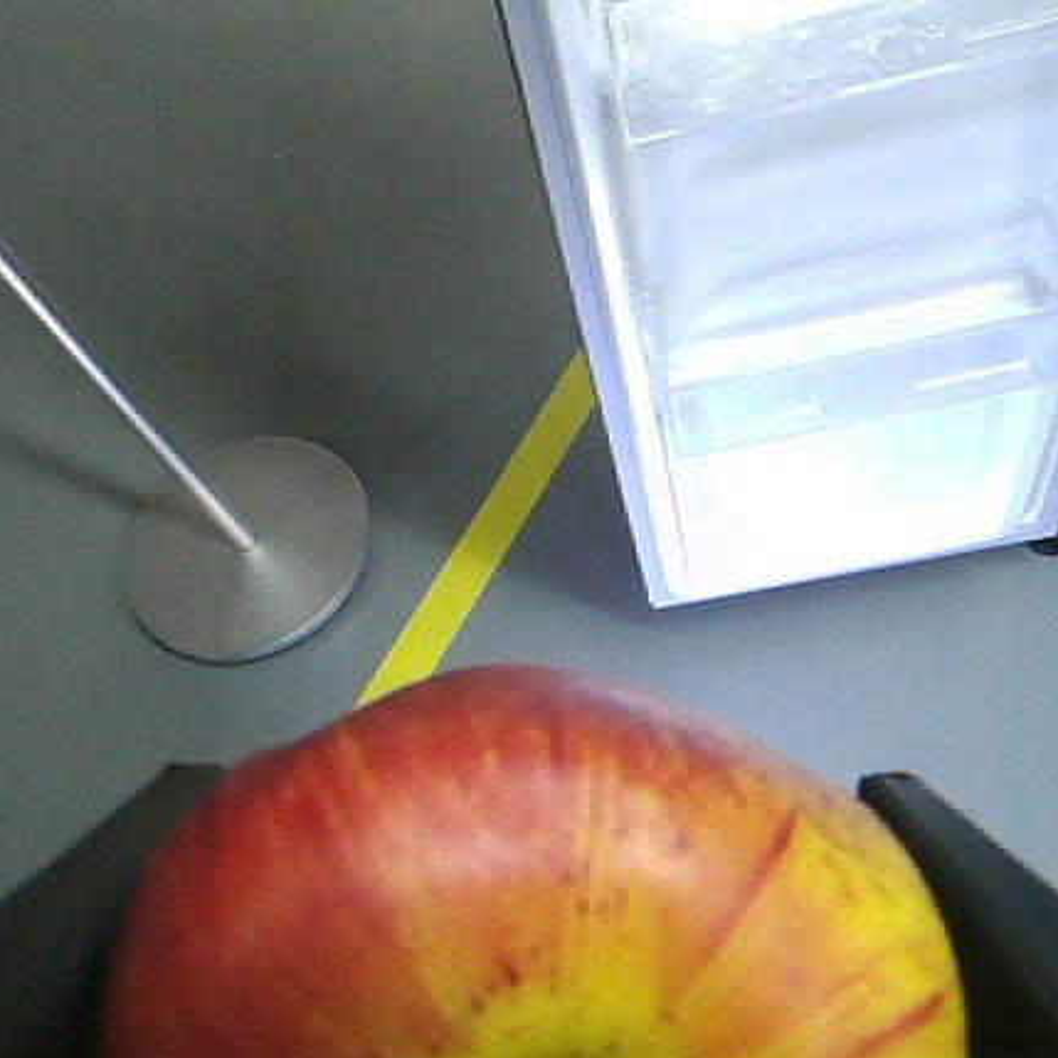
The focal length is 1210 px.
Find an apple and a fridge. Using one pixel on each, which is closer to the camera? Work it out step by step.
Apple: at (519, 926), depth ~ 8.5 cm
Fridge: at (935, 277), depth ~ 80.9 cm
Compare the depths: 8.5 < 80.9
Closer: apple
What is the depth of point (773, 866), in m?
0.089
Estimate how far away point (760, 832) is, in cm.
9.1
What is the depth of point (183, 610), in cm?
131.5
